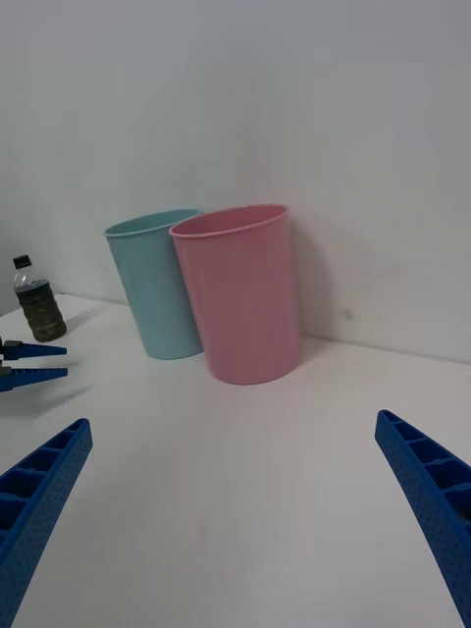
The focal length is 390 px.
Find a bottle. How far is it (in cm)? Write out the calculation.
Pixel: (40, 303)
Edge pixels: (19, 256), (52, 339)
Apparent span = √((52 − 19)² + (339 − 256)²) = 89 px
Physical span ≈ 18.4 cm
Depth = focal length × physical span / apparent span = 390 × 18.4 / 89 = 80.6 cm
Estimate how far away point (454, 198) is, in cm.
42.7
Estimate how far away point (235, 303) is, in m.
0.487
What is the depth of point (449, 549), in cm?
9.4
